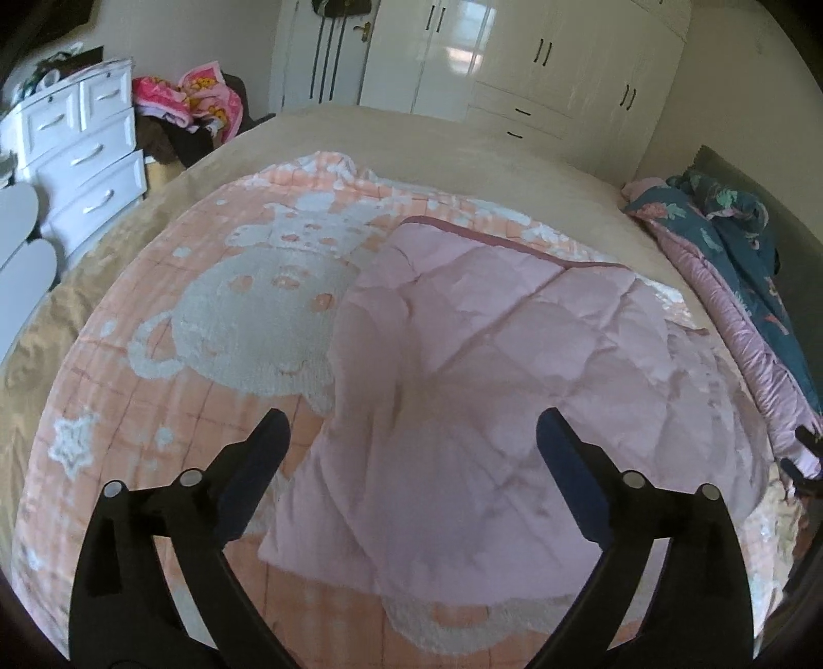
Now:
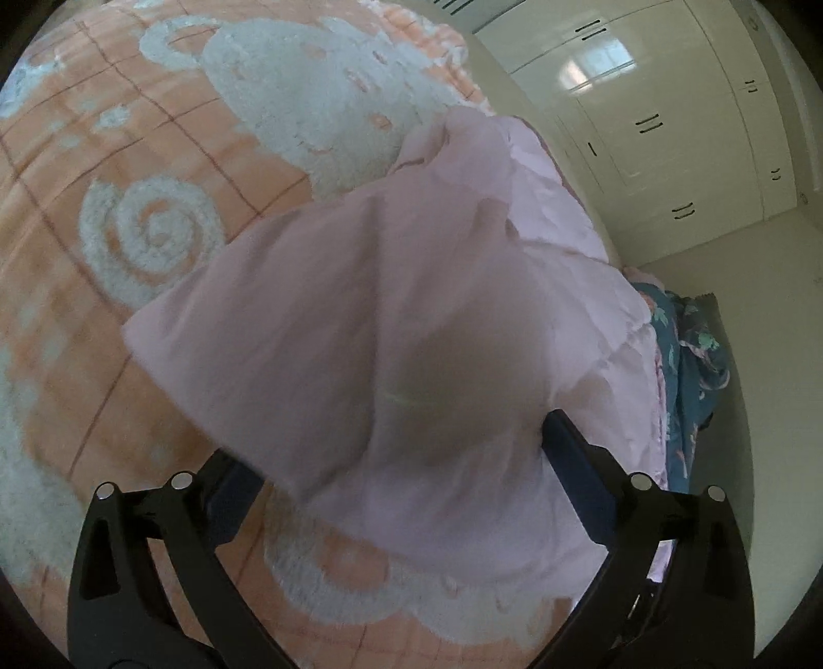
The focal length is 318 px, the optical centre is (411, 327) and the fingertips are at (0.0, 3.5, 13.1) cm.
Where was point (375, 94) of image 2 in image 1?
[306, 281]
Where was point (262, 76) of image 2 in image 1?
[225, 343]
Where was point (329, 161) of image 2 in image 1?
[308, 373]
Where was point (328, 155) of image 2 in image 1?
[304, 369]
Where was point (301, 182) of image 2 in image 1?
[299, 403]
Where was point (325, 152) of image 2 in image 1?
[301, 368]
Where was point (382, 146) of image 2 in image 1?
[334, 326]
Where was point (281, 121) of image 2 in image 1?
[259, 369]
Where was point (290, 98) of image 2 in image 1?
[252, 345]
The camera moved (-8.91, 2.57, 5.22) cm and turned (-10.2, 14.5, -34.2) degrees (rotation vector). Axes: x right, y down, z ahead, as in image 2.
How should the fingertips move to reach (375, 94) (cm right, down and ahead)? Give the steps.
Same point in image 1: (306, 281)
Lens distortion: large, but it mostly cancels out here
Without the rotation = (306, 281) rotated by (10.2, -14.5, 34.2) degrees = (274, 128)
Parallax in x = 274 - 375 = -101 px
Pixels from centre = 274 - 411 = -137 px
Depth = (focal length × move right - pixels from centre × move ahead) / parallax = (318 × (-8.91) - (-137) × 5.22) / (-101) = (-2833.38 - (-715.14)) / (-101) = -2118.24 / (-101) = 21.0 cm
Right of the camera ≈ -3.0 cm
Down from the camera ≈ -19.4 cm
From the fingertips = (right, down, depth) - fingertips = (-3.0, -19.4, 21.0) - (0.0, 3.5, 13.1) = (-3.0, -22.9, 7.9) cm
Between the fingers? no
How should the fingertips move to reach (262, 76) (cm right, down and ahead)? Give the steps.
Same point in image 1: (225, 343)
Lens distortion: too large to triangulate
Depth ≈ 14.0 cm
Right of the camera ≈ -9.7 cm
Down from the camera ≈ -16.3 cm
From the fingertips = (right, down, depth) - fingertips = (-9.7, -16.3, 14.0) - (0.0, 3.5, 13.1) = (-9.7, -19.8, 0.9) cm
Between the fingers? no
